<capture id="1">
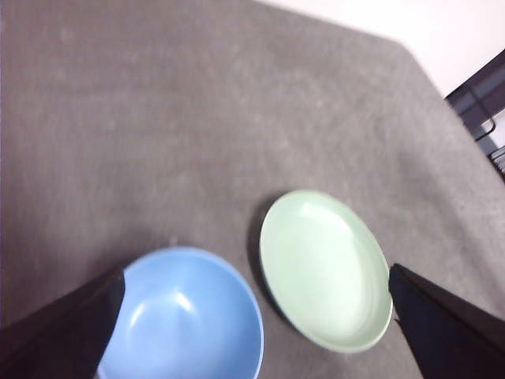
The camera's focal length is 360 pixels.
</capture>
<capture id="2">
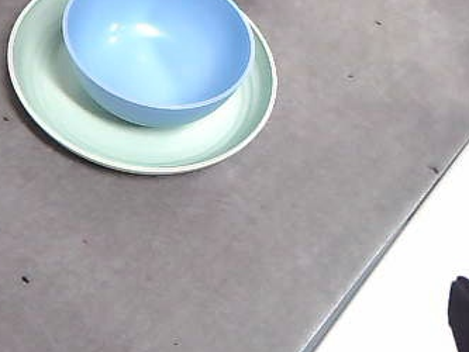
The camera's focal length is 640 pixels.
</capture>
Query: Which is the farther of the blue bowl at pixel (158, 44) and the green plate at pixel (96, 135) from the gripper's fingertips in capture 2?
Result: the blue bowl
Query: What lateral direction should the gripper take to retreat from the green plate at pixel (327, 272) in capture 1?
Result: left
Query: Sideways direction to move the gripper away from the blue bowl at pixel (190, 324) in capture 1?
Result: right
